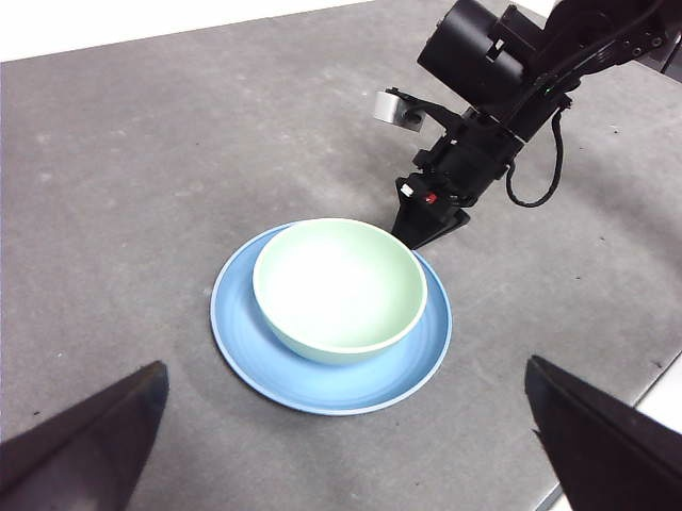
<question>What planar nudge makes the fingers point straight at the plate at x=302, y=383? A rough figure will do. Tell me briefly.</question>
<answer>4 cm left and 15 cm down, roughly.</answer>
<question>How far to the left or right of where the gripper is pointing is the bowl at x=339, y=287? A rough figure will do. Tell me briefly.</question>
<answer>Estimate: 1 cm left.</answer>
<question>If we only count the gripper's forward direction, how far is the bowl from the fingertips? A rough figure will do. Tell me briefly.</question>
<answer>Around 28 cm forward.</answer>
<question>How far must I push the gripper forward so the fingertips line up with the plate? A rough figure will do. Tell me briefly.</question>
<answer>Around 21 cm to go.</answer>
